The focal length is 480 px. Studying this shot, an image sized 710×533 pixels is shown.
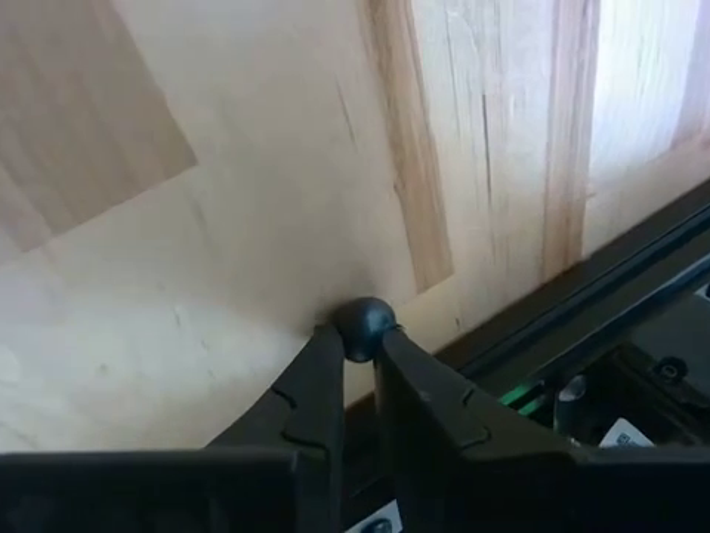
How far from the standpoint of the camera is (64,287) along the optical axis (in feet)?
0.259

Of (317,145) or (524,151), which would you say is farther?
(524,151)

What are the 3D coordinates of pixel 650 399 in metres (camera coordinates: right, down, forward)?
(0.073, 0.033, 0.123)

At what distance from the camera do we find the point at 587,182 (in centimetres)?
13.2

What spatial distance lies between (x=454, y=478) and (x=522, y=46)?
0.082 m

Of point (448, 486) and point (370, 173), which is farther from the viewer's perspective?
point (370, 173)

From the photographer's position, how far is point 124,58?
0.066 meters

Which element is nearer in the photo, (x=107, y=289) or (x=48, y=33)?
(x=48, y=33)

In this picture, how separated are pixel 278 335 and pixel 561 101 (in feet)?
0.272

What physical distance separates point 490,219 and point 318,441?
7.9cm

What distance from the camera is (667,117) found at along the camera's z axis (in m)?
0.134

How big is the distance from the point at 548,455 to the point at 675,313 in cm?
10.3

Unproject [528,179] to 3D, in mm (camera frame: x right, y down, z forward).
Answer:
(42, -21, 121)

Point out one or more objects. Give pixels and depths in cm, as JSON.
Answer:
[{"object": "black frame rail", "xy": [548, 333], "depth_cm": 14.0}]

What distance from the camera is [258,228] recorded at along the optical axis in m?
0.091

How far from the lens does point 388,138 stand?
0.310 ft

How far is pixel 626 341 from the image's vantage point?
0.127 m

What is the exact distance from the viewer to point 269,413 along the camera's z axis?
6.6cm
